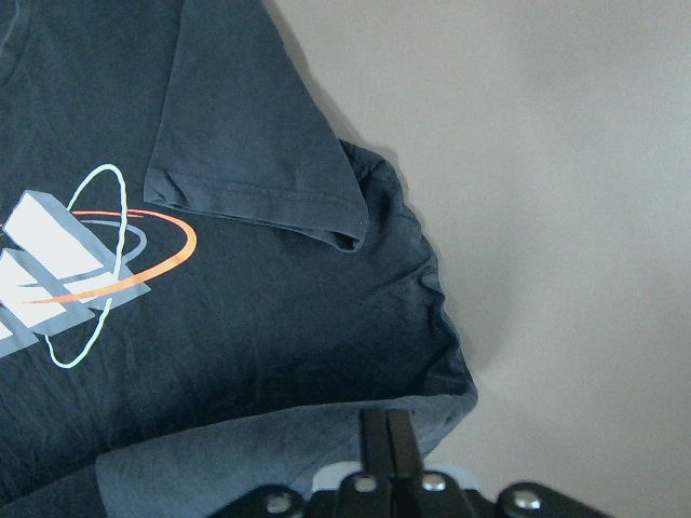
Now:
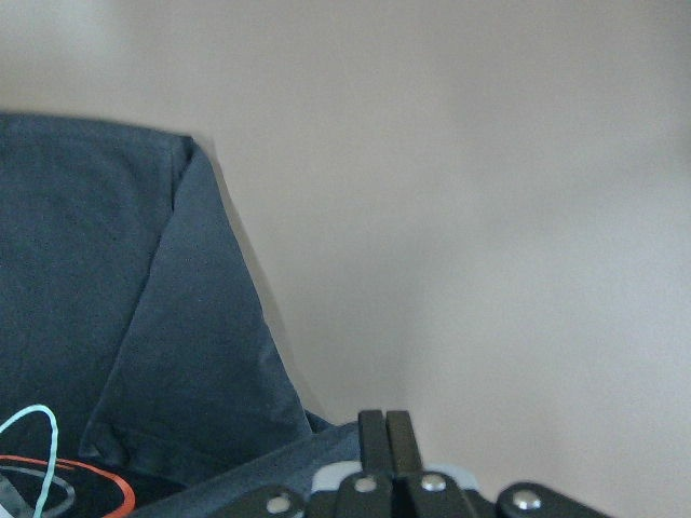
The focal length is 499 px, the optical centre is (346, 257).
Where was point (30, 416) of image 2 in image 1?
[101, 174]
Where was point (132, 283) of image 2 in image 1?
[165, 48]
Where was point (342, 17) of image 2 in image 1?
out of view
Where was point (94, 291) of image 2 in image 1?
[135, 60]
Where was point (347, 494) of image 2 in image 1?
on the gripper
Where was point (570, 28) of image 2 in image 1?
out of view
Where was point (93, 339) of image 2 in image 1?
[141, 101]
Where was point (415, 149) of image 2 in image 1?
out of view
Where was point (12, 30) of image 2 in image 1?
out of view
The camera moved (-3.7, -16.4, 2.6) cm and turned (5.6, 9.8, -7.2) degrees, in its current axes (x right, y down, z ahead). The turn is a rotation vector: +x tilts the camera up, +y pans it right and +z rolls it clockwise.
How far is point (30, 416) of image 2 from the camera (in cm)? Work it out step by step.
Same point in image 1: (101, 174)
Lens distortion: small
Without the rotation = (101, 174) rotated by (-5.6, -9.8, 7.2) degrees = (0, 179)
Shift in y = 179 - 416 = -237 px
Pixels from centre = 179 - 257 = -78 px
Depth = (focal length · move down - pixels from centre · move ahead) / shift = (499 · (-16.4) - (-78) · 2.6) / (-237) = (-8183.6 - (-202.8)) / (-237) = -7980.8 / (-237) = 33.7 cm
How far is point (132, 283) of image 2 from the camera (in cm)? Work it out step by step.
Same point in image 1: (165, 48)
Lens distortion: small
Without the rotation = (165, 48) rotated by (-5.6, -9.8, 7.2) degrees = (97, 63)
Shift in y = 63 - 283 = -220 px
Pixels from centre = 63 - 257 = -194 px
Depth = (focal length · move down - pixels from centre · move ahead) / shift = (499 · (-16.4) - (-194) · 2.6) / (-220) = (-8183.6 - (-504.4)) / (-220) = -7679.2 / (-220) = 34.9 cm
